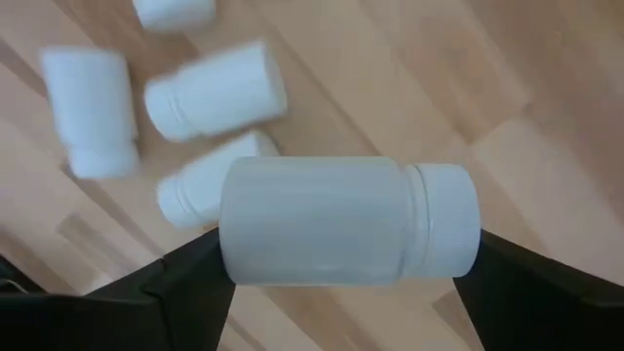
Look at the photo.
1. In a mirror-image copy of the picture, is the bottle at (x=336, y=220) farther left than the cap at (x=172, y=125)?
yes
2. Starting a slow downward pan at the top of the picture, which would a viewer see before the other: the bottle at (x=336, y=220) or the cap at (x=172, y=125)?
the cap
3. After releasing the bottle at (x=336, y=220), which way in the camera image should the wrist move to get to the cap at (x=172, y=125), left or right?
left
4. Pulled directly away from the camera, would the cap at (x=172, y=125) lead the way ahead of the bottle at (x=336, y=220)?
yes
